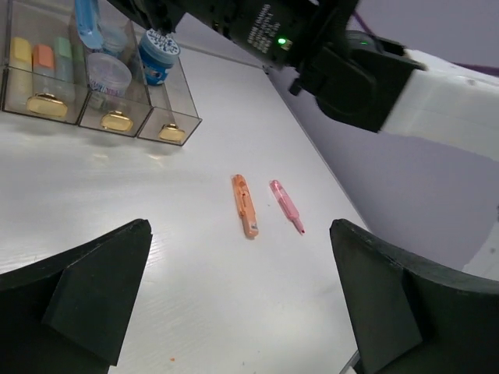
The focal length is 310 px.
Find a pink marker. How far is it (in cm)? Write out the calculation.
Location: (284, 202)
Endpoints: (272, 182), (303, 232)
Size in pixels = √((303 - 272)² + (232 - 182)²) = 59 px
Actual size ≈ 11.3 cm
Distance = focal length · actual size / size in pixels = 310 · 11.3 / 59 = 59.4 cm
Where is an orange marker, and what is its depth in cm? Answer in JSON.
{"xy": [242, 192], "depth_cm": 51.7}
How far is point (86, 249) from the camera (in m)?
0.10
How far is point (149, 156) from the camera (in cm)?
44.6
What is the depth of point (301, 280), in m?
0.50
